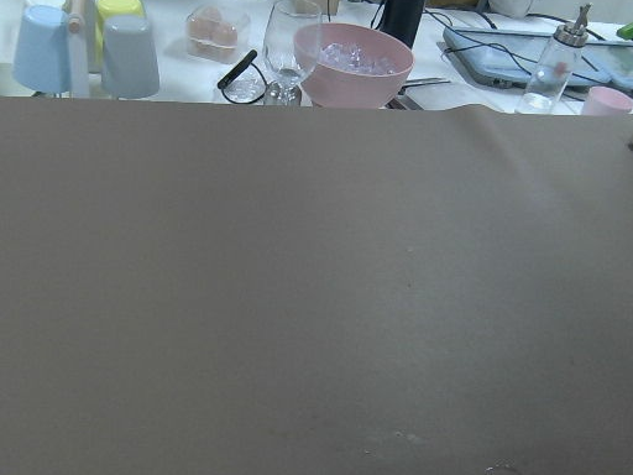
Q1. Is the camera closer to the spot at [523, 276] than to the spot at [104, 40]?
A1. Yes.

Q2. Taking the spot at [25, 132] as the closer one, how much farther is the spot at [357, 47]? Reply in plain English.
A2. Subtracting the depth of the spot at [25, 132] from that of the spot at [357, 47] gives 39.7 cm.

Q3. How far does the spot at [26, 346] lie from the point of view of this shot? Reply in plain English.
A3. Relative to the camera, the spot at [26, 346] sits at a depth of 39.9 cm.

Q4. Need depth of the spot at [391, 103] from the camera. Reply in plain English.
A4. Relative to the camera, the spot at [391, 103] sits at a depth of 96.7 cm.

Q5. How far away does the spot at [472, 165] sit from the point where this was shot? Reply in plain English.
A5. The distance from the camera to the spot at [472, 165] is 69.8 cm.

